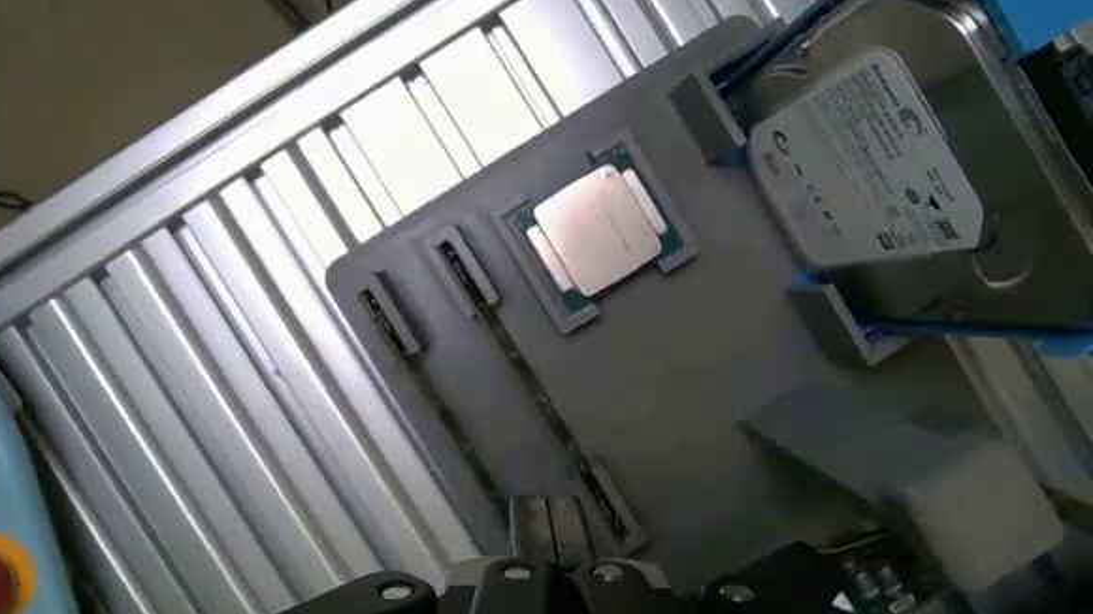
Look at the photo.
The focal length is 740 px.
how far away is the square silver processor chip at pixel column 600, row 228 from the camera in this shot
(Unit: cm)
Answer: 29.1 centimetres
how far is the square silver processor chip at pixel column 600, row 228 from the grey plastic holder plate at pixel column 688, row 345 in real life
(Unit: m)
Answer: 0.062 metres
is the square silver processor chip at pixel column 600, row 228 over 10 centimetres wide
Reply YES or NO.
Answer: NO
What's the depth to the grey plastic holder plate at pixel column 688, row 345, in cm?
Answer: 30.6 centimetres
